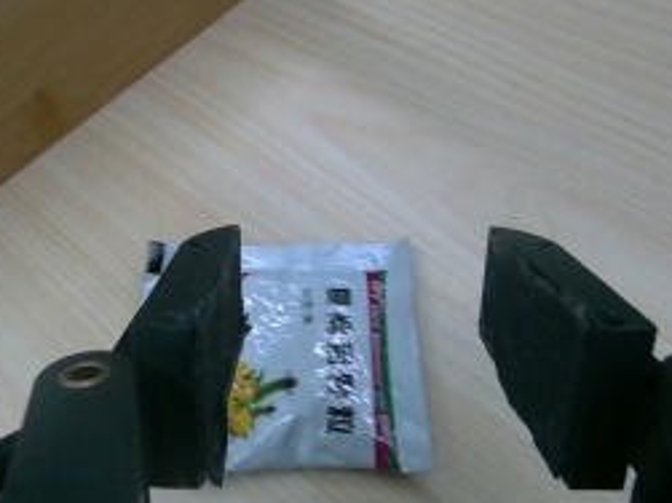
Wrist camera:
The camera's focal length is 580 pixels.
measured depth of the surface at (x=392, y=57) (cm): 23
the tea packet at (x=327, y=354) z-depth (cm): 16
